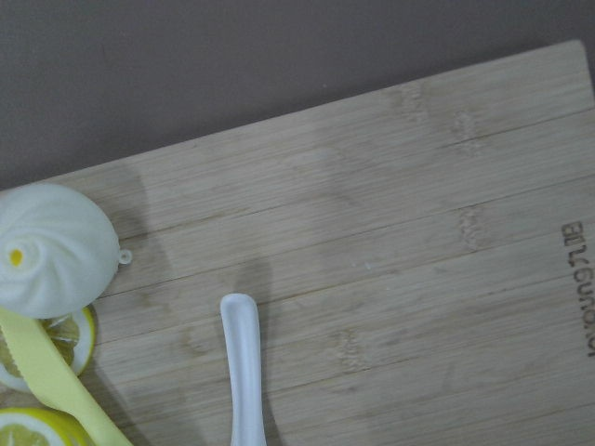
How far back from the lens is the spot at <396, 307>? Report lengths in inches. Somewhere near 8.4in.
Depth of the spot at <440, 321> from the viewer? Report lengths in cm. Approximately 21.2cm.
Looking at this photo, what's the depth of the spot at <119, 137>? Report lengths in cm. I'd say 22.2cm.
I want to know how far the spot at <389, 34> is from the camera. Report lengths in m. Somewhere near 0.215m.
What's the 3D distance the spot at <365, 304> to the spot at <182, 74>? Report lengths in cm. ~14.7cm
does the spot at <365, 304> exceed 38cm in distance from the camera no
